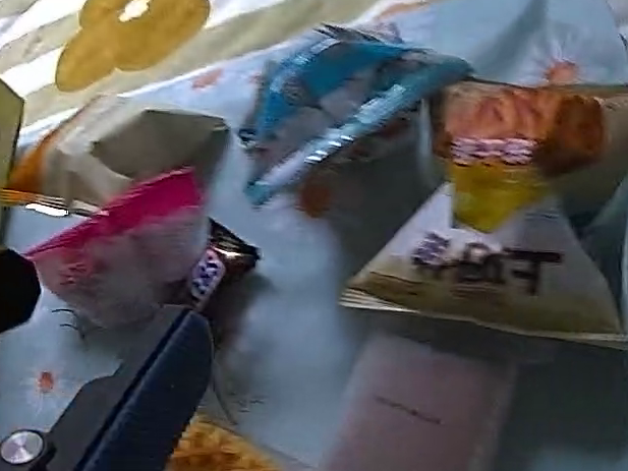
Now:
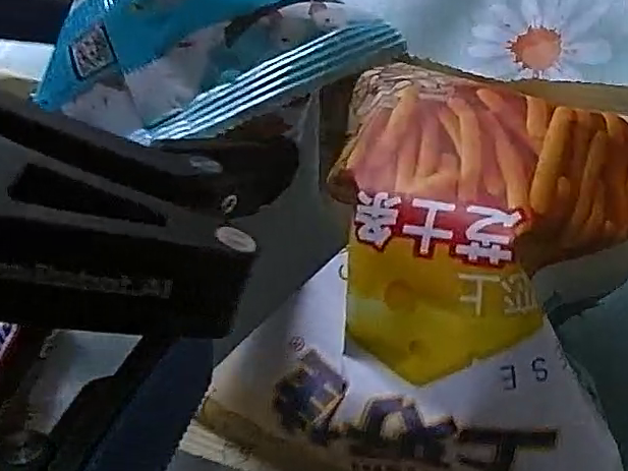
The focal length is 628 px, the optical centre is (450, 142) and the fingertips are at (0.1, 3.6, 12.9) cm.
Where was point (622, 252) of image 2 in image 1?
[597, 168]
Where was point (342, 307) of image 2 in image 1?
[448, 202]
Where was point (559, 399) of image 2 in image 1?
[560, 234]
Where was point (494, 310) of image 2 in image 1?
[523, 186]
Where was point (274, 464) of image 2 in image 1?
[409, 306]
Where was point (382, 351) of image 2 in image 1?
[469, 219]
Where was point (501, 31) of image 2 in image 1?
[538, 66]
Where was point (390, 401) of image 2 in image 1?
[474, 244]
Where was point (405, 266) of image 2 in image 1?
[479, 172]
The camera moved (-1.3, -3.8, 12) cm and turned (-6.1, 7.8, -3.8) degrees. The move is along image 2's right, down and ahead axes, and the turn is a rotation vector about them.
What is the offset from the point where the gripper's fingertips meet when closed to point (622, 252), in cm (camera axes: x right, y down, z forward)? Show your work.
Match in image 1: (597, 168)
Lens distortion: small
Without the rotation = (597, 168) rotated by (6.1, -7.8, 3.8) degrees = (509, 108)
Parallax in y = 108 − 252 = -144 px
Pixels from centre = 108 − 142 = -34 px
Depth = (focal length × move down − pixels from centre × move ahead) ÷ parallax = (628 × (-3.8) − (-34) × 12) ÷ (-144) = (-2386.4 − (-408)) ÷ (-144) = -1978.4 ÷ (-144) = 13.7 cm
Right of the camera = (x − centre x) × depth ÷ focal length = (622 − 450) × 13.7 ÷ 628 = 3.8 cm
Down from the camera = (y − centre y) × depth ÷ focal length = (252 − 142) × 13.7 ÷ 628 = 2.4 cm
Offset = (right, down, depth) − fingertips = (3.8, 2.4, 13.7) − (0.1, 3.6, 12.9) = (3.7, -1.2, 0.8) cm
Would the fingertips close on that exact spot? maybe
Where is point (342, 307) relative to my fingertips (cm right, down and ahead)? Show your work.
Match in image 1: (448, 202)
Lens distortion: small
Without the rotation = (448, 202) rotated by (6.1, -7.8, 3.8) degrees = (360, 132)
Parallax in y = 132 − 307 = -175 px
Pixels from centre = 132 − 142 = -10 px
Depth = (focal length × move down − pixels from centre × move ahead) ÷ parallax = (628 × (-3.8) − (-10) × 12) ÷ (-175) = (-2386.4 − (-120)) ÷ (-175) = -2266.4 ÷ (-175) = 13.0 cm
Right of the camera = (x − centre x) × depth ÷ focal length = (342 − 450) × 13.0 ÷ 628 = -2.2 cm
Down from the camera = (y − centre y) × depth ÷ focal length = (307 − 142) × 13.0 ÷ 628 = 3.4 cm
Offset = (right, down, depth) − fingertips = (-2.2, 3.4, 13.0) − (0.1, 3.6, 12.9) = (-2.3, -0.2, 0.1) cm
Would the fingertips close on that exact spot? maybe
